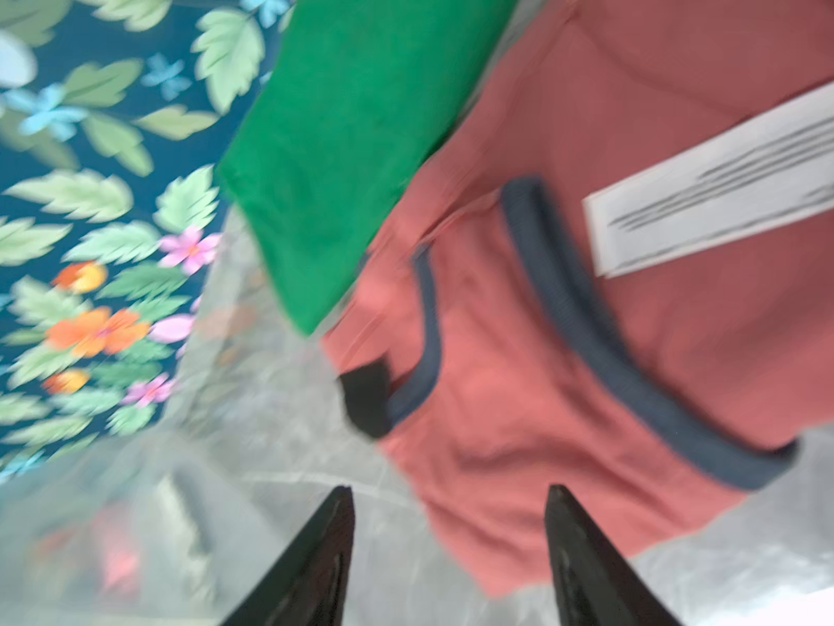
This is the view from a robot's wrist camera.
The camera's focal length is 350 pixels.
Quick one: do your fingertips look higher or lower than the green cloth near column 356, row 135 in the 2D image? Lower
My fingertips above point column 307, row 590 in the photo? Yes
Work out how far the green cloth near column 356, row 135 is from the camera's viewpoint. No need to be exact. 223mm
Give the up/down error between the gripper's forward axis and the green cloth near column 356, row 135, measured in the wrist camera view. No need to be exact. Up 79mm
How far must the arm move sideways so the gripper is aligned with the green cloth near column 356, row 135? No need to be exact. Left 53mm
